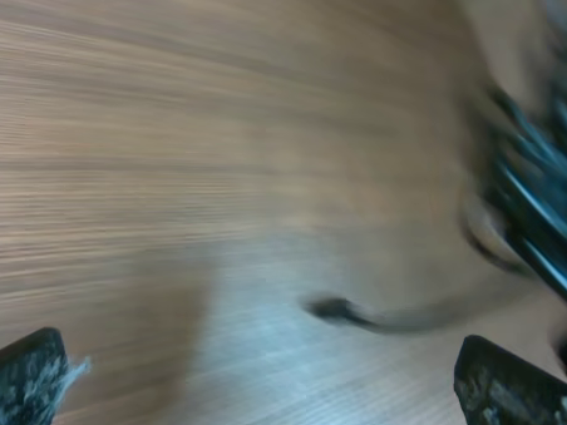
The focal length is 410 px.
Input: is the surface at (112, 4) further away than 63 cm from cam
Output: No.
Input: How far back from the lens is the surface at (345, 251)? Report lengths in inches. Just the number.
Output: 14.2
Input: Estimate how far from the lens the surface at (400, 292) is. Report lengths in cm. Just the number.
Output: 38.8
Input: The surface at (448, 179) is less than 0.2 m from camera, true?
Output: No.
